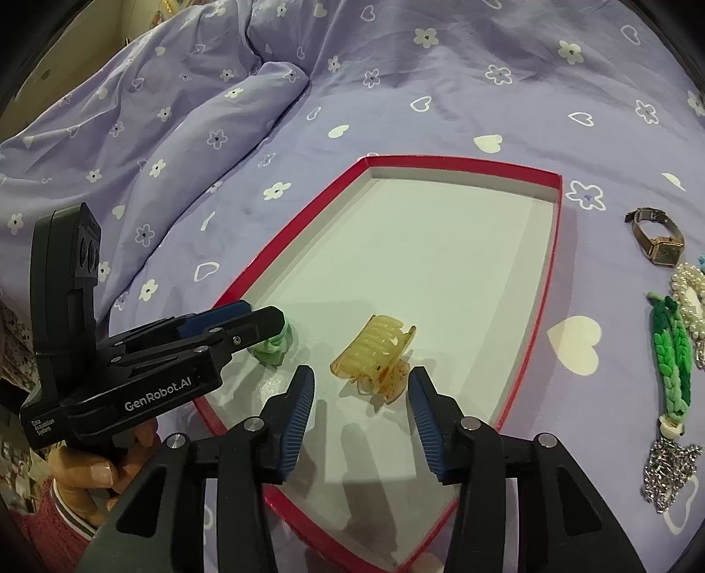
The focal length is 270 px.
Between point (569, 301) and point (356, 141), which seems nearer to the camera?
point (569, 301)

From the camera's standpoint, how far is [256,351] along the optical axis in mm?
179

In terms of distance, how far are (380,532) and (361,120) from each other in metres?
0.49

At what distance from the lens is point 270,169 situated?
40.1cm

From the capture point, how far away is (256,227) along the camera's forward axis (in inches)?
12.19

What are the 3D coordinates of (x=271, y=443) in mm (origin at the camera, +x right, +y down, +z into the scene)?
(-27, 43, 72)

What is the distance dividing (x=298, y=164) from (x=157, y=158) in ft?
1.19

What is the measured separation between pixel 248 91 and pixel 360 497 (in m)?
0.71

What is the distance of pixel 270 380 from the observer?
0.17 meters

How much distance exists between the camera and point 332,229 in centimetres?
25.2

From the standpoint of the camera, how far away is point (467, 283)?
0.17 meters

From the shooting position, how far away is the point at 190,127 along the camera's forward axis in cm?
41.4

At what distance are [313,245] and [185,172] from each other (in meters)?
0.41

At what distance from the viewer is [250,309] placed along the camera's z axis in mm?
202

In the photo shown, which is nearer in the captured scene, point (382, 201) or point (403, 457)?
point (403, 457)

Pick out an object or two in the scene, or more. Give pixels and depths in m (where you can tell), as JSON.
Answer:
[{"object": "watch", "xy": [659, 240]}, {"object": "yellow hair clip", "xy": [375, 353], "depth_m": 0.124}]

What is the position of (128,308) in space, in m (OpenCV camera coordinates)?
(-0.400, 0.010, 0.347)

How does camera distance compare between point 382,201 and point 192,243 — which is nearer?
point 382,201
